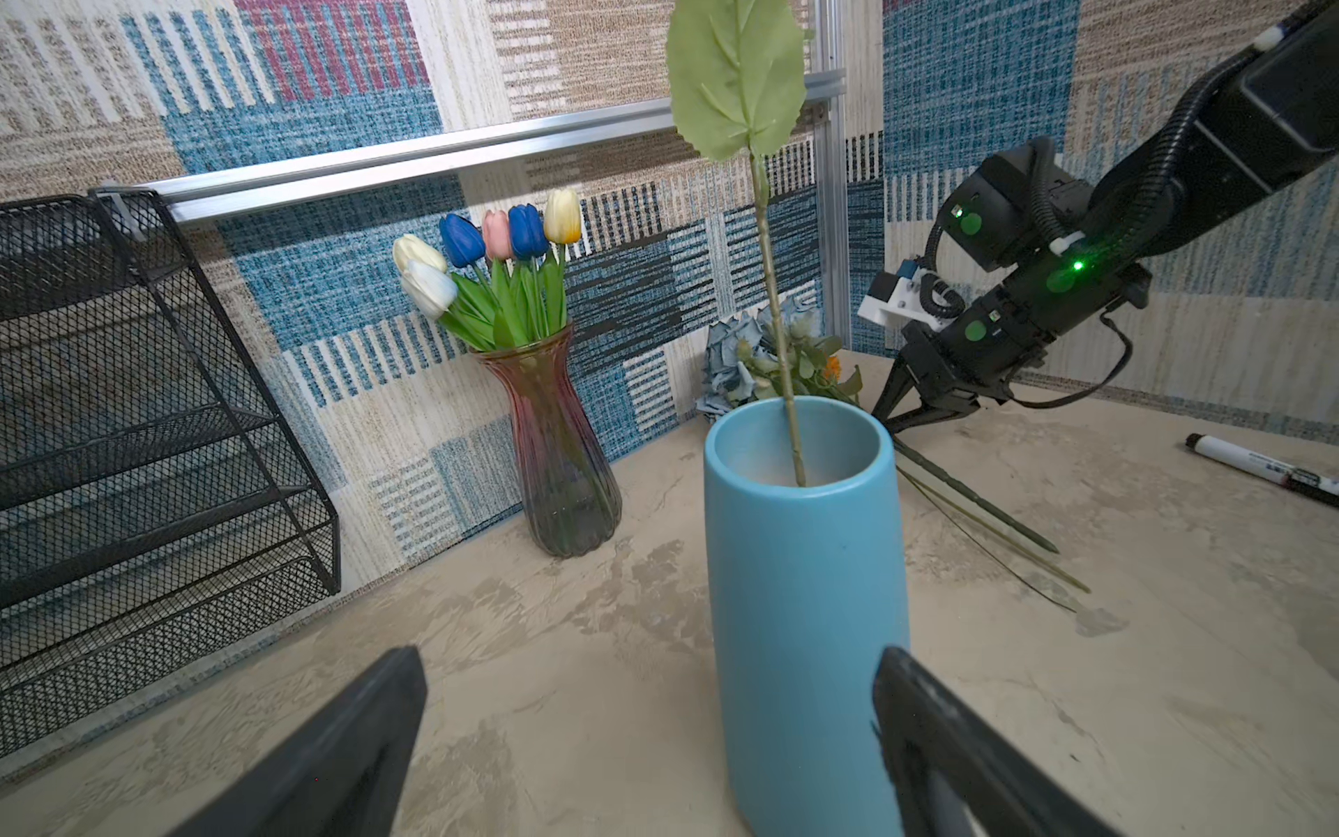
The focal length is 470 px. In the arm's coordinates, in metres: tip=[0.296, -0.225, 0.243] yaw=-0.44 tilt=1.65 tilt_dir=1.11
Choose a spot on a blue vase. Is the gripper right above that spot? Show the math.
Blue vase: at (806, 565)
Where the gripper would land: below the image
Error right in the image ≈ 0.048 m
Error up in the image ≈ 0.061 m
Image right, in the arm's axes = (cos(yaw), sin(yaw)) = (cos(-0.44), sin(-0.44)) = (0.905, -0.426)
Image up, in the arm's axes = (-sin(yaw), cos(yaw)) = (0.426, 0.905)
Move = error right × image right + error up × image up = 0.048 × (0.905, -0.426) + 0.061 × (0.426, 0.905) = (0.069, 0.035) m
New position = tip + move = (0.296, -0.225) + (0.069, 0.035) = (0.365, -0.190) m
Distance to move = √(0.069² + 0.035²) = 0.077 m
Lined up (within 0.02 m)? 0.077 ≥ 0.02, so no
